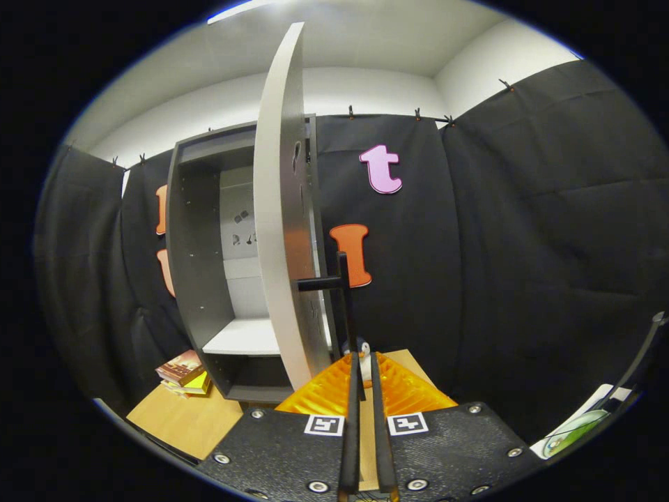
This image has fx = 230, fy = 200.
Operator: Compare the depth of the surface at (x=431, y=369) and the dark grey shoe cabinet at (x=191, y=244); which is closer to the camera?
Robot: The dark grey shoe cabinet at (x=191, y=244)
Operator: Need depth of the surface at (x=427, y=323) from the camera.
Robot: ~54 cm
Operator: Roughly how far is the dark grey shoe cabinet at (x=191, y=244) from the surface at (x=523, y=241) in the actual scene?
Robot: ~61 cm
